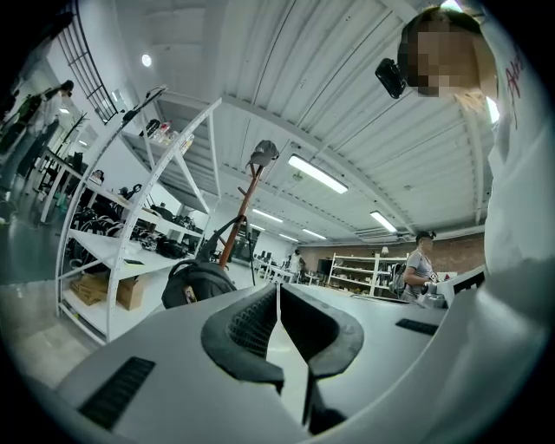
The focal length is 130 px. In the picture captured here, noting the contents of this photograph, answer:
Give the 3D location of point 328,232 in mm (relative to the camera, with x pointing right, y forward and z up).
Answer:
(2204, 5332, -483)

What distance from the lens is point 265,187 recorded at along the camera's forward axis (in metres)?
3.59

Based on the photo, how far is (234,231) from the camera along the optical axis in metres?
0.62

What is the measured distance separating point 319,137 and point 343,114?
518mm

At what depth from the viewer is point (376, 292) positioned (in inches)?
134.04

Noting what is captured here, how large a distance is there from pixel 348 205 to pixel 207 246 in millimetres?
3643

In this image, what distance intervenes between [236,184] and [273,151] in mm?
3604

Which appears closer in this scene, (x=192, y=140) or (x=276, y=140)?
(x=192, y=140)

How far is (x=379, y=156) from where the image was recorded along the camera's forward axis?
5.488 ft

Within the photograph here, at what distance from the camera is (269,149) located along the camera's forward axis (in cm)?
71.6

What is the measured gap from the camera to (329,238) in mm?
5335

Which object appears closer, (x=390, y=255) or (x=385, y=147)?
(x=385, y=147)

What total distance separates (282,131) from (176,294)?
2.09 m

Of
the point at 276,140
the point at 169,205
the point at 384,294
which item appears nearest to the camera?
the point at 276,140

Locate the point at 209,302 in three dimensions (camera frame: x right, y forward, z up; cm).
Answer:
(-4.2, 6.9, -5.1)

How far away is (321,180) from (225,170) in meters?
2.53

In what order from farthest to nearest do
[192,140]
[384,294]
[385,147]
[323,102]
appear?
[384,294], [385,147], [323,102], [192,140]

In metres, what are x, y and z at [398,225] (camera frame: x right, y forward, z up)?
(3.750, 3.164, -0.109)

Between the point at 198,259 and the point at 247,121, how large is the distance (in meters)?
2.31

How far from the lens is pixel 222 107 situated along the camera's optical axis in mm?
1636

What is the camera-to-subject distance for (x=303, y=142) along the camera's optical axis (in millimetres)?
1759

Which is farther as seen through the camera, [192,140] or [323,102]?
[323,102]

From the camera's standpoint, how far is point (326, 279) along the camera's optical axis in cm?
496.1
